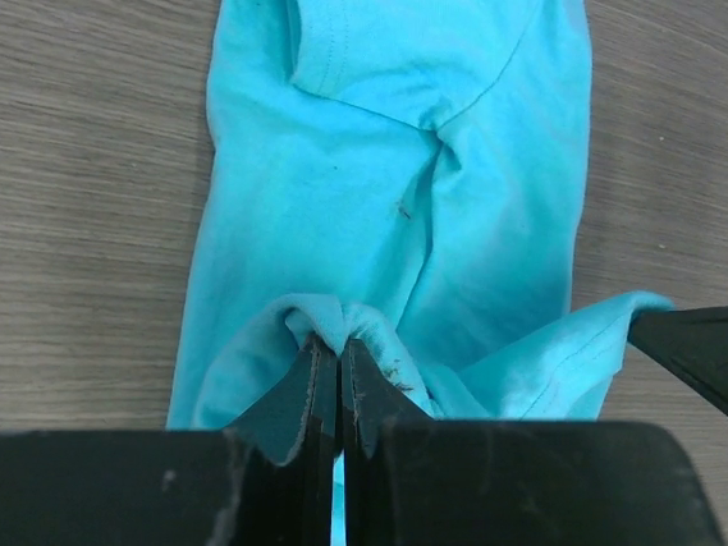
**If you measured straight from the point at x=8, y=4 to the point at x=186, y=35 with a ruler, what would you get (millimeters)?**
62 millimetres.

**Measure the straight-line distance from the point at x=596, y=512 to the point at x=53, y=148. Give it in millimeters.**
210 millimetres.

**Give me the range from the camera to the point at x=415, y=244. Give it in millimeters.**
223 millimetres.

